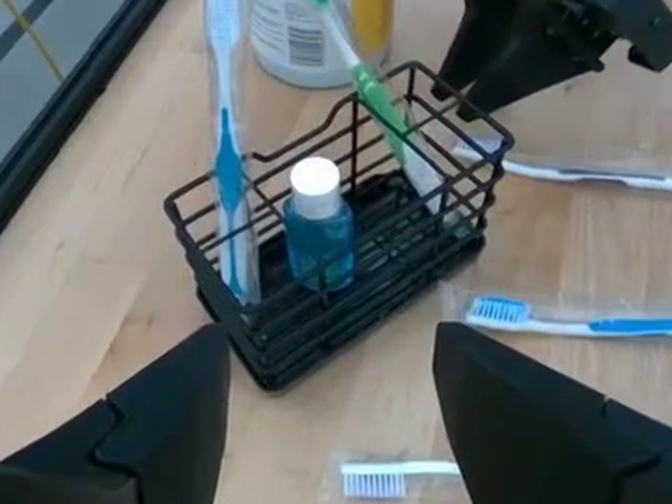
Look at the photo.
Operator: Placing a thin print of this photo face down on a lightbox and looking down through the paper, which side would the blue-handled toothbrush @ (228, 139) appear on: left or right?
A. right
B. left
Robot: A
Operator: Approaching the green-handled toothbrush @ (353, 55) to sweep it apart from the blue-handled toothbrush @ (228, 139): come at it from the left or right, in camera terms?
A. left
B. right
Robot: A
